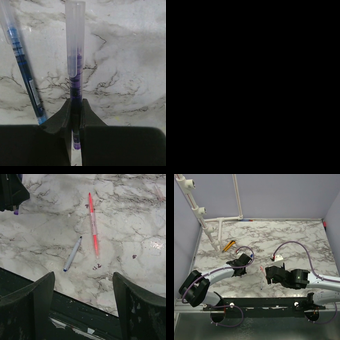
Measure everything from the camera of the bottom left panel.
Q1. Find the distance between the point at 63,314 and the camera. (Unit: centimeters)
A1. 32

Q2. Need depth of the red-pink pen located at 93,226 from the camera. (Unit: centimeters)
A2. 30

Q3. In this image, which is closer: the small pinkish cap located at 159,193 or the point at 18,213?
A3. small pinkish cap located at 159,193

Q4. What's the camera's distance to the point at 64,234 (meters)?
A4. 0.31

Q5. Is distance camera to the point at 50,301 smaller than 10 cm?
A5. No

